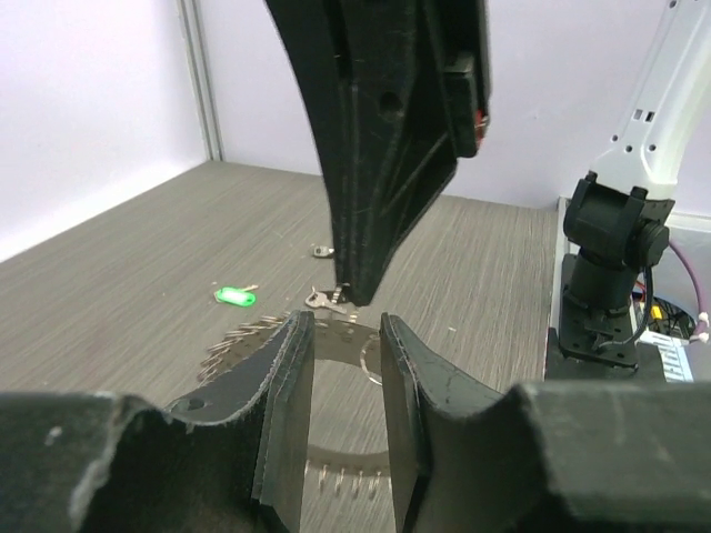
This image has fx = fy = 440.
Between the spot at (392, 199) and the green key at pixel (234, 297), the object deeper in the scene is the green key at pixel (234, 297).
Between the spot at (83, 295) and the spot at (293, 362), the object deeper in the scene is the spot at (83, 295).
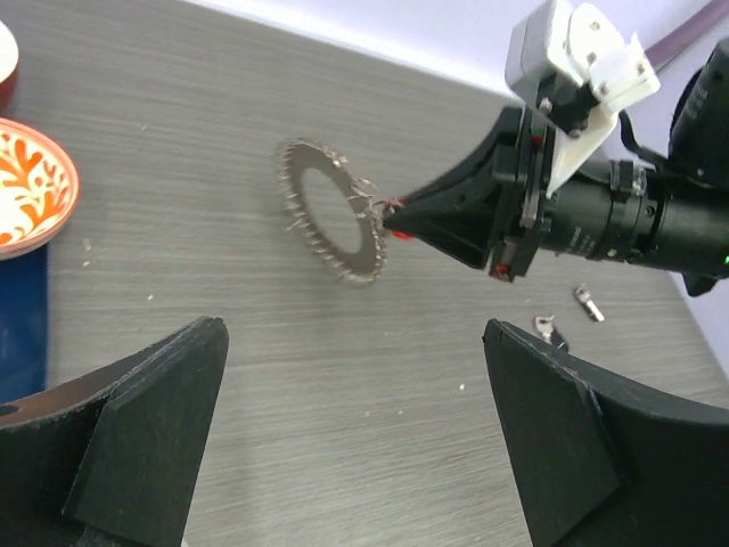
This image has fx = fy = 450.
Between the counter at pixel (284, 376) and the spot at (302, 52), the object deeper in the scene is the spot at (302, 52).
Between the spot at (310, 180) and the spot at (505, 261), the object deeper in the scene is the spot at (310, 180).
